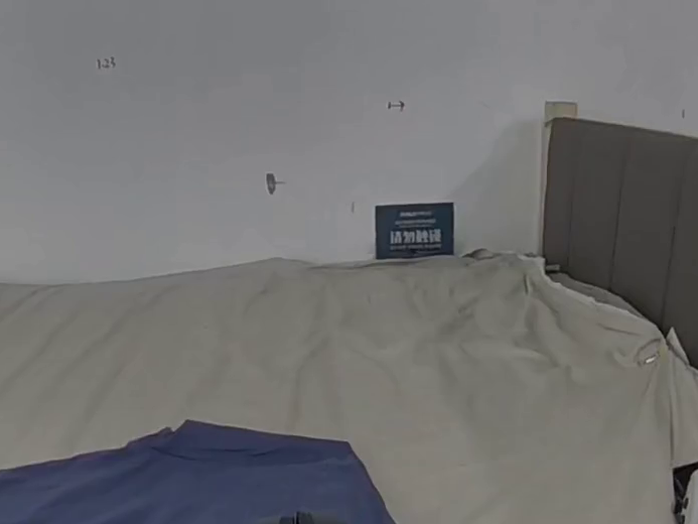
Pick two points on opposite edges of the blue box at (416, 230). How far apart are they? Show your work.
Physical size: about 18.0 cm
Edges: (375, 233), (454, 228)
Size in pixels = sqrt((454 - 375)^2 + (233 - 228)^2) = 79 px
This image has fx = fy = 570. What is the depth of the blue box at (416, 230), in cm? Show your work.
Distance from the camera = focal length * physical size / size in pixels = 570 * 18.0 / 79 = 129.9 cm
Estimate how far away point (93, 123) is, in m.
1.17
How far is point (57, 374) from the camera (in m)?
0.76
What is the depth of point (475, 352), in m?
0.75
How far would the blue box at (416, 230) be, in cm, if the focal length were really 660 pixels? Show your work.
Distance from the camera = focal length * physical size / size in pixels = 660 * 18.0 / 79 = 150.4 cm
